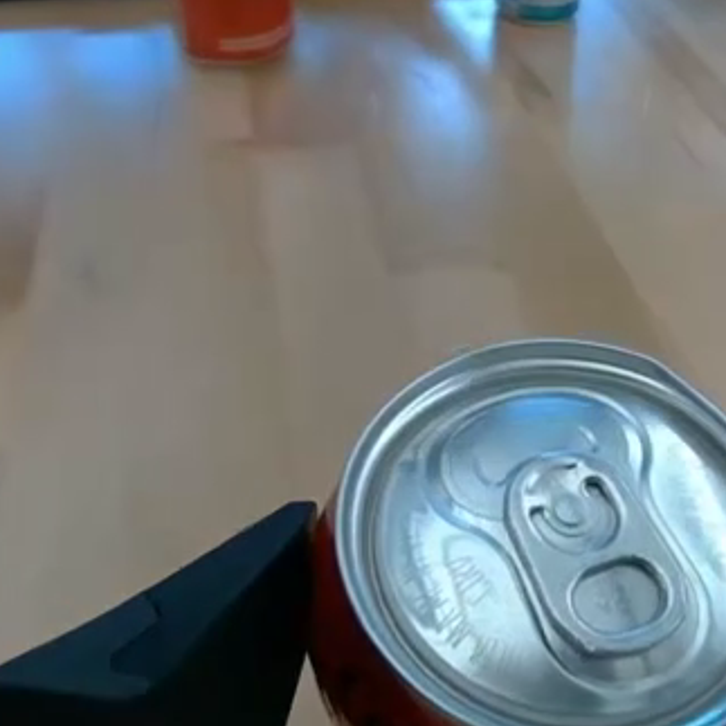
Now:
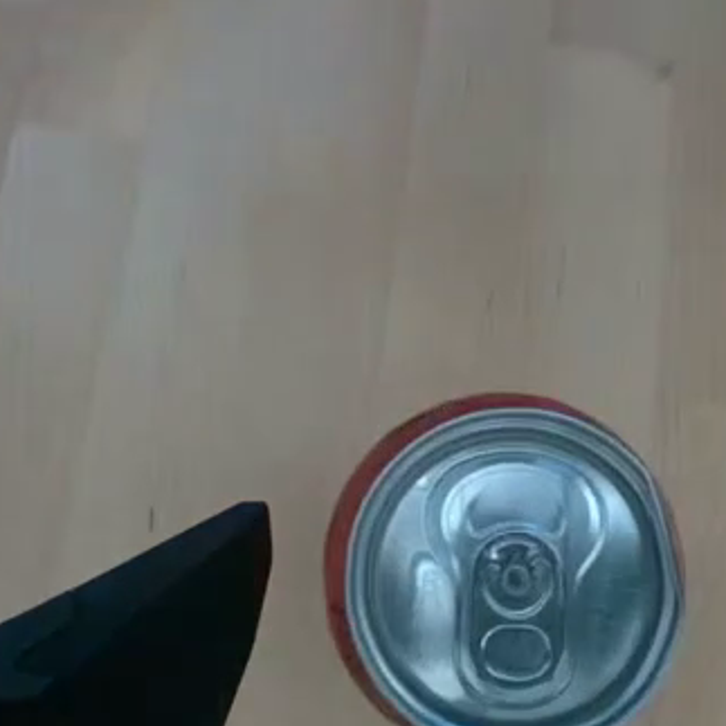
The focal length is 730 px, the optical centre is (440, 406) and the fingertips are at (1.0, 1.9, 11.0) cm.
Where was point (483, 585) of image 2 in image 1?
[532, 530]
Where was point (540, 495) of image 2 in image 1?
[548, 421]
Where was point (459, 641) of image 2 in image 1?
[539, 614]
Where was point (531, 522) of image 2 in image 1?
[553, 450]
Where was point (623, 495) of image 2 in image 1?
[640, 396]
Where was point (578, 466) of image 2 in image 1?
[577, 389]
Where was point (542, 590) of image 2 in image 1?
[609, 507]
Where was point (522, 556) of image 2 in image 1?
[562, 483]
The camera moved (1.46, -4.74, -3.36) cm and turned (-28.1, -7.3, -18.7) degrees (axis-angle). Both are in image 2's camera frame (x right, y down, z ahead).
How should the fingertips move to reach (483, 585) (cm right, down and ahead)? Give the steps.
Match in image 1: (532, 530)
Lens distortion: small
With the camera's turn undone = (532, 530) rotated by (28.1, 7.3, 18.7) degrees = (646, 209)
Shift in y = 209 - 585 = -376 px
Pixels from centre = 209 - 406 = -197 px
Depth = (focal length · move down - pixels from centre · move ahead) / shift = (730 · (-4.74) - (-197) · (-3.36)) / (-376) = (-3460.2 - 661.92) / (-376) = -4122.12 / (-376) = 11.0 cm
Right of the camera = (x - centre x) · depth / focal length = (483 - 440) · 11.0 / 730 = 0.6 cm
Down from the camera = (y - centre y) · depth / focal length = (585 - 406) · 11.0 / 730 = 2.7 cm
From the fingertips = (right, down, depth) - fingertips = (0.6, 2.7, 11.0) - (1.0, 1.9, 11.0) = (-0.4, 0.8, 0.0) cm
Between the fingers? yes
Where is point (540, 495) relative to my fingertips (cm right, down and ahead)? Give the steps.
Match in image 1: (548, 421)
Lens distortion: small
With the camera's turn undone = (548, 421) rotated by (28.1, 7.3, 18.7) degrees = (715, 95)
Shift in y = 95 - 495 = -400 px
Pixels from centre = 95 - 406 = -311 px
Depth = (focal length · move down - pixels from centre · move ahead) / shift = (730 · (-4.74) - (-311) · (-3.36)) / (-400) = (-3460.2 - 1044.96) / (-400) = -4505.16 / (-400) = 11.3 cm
Right of the camera = (x - centre x) · depth / focal length = (540 - 440) · 11.3 / 730 = 1.5 cm
Down from the camera = (y - centre y) · depth / focal length = (495 - 406) · 11.3 / 730 = 1.4 cm
From the fingertips = (right, down, depth) - fingertips = (1.5, 1.4, 11.3) - (1.0, 1.9, 11.0) = (0.5, -0.5, 0.3) cm
Between the fingers? yes
